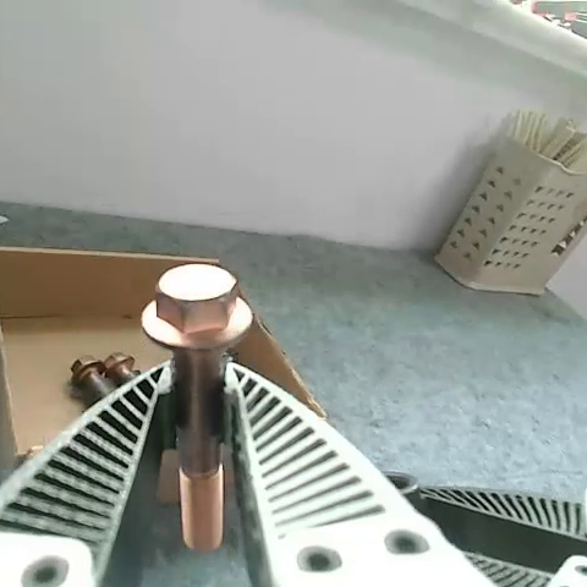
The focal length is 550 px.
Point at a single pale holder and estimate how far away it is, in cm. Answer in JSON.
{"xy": [519, 208], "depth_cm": 57.6}
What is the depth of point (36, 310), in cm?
34.8
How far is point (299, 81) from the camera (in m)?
0.48
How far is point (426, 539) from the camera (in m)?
0.08
